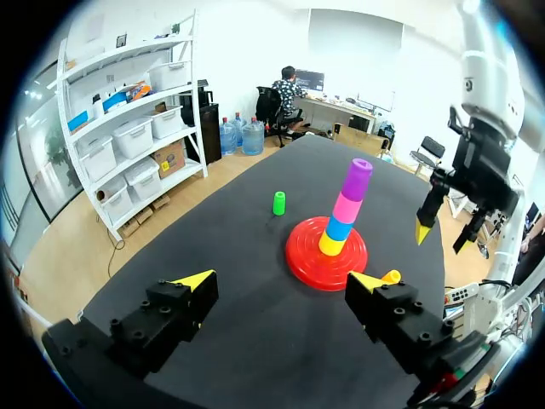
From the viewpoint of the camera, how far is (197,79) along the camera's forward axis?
1452mm

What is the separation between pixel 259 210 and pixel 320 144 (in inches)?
20.31

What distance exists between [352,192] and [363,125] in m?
2.22

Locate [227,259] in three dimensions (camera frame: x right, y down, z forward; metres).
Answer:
(-0.104, 0.100, 0.329)

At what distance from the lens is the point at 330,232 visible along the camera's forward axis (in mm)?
298

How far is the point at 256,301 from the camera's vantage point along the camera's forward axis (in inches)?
10.81

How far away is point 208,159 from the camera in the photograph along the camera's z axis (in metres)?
1.81

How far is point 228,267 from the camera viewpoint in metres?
0.32

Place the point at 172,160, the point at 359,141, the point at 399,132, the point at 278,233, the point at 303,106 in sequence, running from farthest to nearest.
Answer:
the point at 303,106, the point at 399,132, the point at 172,160, the point at 359,141, the point at 278,233

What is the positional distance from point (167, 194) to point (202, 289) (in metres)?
1.61

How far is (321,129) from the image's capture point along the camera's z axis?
8.666 ft

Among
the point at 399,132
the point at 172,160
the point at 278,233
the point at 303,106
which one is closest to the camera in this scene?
the point at 278,233

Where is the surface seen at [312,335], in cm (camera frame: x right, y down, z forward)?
(5.2, 20.6, 23.4)

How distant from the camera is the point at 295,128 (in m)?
2.24

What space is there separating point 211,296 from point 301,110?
2414 millimetres

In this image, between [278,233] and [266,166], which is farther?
[266,166]

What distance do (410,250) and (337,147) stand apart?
1.878 feet

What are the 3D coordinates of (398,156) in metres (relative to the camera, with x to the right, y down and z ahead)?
(1.793, -0.789, 2.223)

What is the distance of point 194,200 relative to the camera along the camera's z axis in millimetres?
1431

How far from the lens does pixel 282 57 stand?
218.2cm

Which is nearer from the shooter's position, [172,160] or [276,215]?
[276,215]

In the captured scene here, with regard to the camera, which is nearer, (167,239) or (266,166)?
(167,239)

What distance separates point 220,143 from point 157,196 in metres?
0.94
